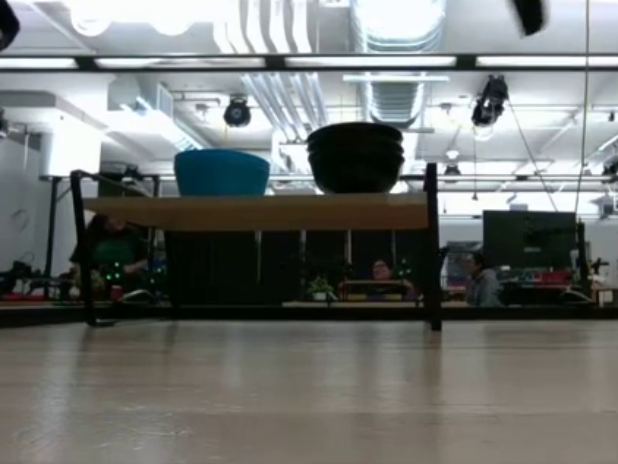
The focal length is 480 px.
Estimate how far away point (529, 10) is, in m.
0.457
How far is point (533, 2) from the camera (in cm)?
45.2
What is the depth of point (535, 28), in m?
0.476
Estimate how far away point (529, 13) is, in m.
0.459
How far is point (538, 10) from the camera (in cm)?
46.0
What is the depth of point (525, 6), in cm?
45.4
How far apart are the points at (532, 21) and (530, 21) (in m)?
0.002
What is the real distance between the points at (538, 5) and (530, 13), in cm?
1.0
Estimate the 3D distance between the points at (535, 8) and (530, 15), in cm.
0.8
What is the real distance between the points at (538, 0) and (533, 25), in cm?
2.5
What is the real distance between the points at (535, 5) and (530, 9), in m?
0.005
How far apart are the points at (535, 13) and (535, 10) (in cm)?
0.3
